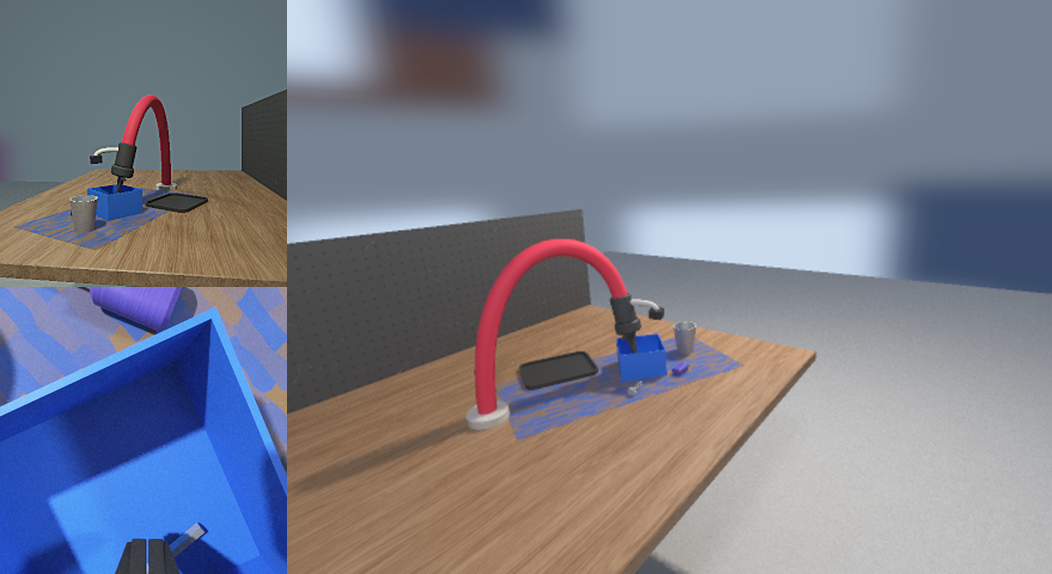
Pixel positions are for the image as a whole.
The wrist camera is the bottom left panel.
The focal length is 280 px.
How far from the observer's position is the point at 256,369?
0.151 meters

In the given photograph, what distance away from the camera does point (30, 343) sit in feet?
0.479

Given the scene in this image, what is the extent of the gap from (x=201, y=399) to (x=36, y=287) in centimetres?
10.4

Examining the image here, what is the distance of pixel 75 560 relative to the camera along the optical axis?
0.153 meters

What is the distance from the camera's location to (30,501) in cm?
14.9

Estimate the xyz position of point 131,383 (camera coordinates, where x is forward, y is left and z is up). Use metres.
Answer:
(0.146, 0.006, 0.025)

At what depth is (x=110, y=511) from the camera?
151 mm

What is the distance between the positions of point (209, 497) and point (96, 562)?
0.073m

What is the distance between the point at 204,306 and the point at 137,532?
0.127m

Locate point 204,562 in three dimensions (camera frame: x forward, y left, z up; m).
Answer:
(0.155, -0.034, -0.073)

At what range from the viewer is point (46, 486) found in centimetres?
14.9

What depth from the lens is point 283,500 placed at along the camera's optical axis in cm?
8.5

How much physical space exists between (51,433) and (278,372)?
0.127 metres

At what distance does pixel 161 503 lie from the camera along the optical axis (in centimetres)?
15.2
